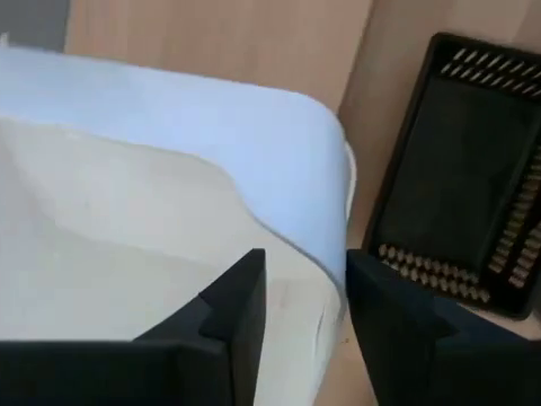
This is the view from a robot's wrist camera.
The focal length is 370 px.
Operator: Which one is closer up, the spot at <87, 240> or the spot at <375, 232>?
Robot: the spot at <87, 240>
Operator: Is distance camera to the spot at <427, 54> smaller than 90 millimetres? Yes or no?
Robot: no
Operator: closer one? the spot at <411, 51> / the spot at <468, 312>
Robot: the spot at <468, 312>
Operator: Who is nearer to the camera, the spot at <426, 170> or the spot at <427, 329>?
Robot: the spot at <427, 329>
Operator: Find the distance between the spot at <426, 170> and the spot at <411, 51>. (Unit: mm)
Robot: 85 millimetres
